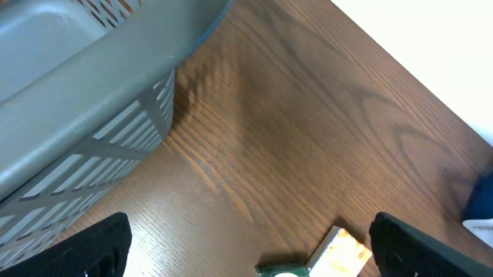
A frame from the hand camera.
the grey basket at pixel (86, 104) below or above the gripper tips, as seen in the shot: above
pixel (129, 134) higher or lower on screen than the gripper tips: higher
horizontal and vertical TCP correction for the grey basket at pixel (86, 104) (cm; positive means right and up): [-5, 5]
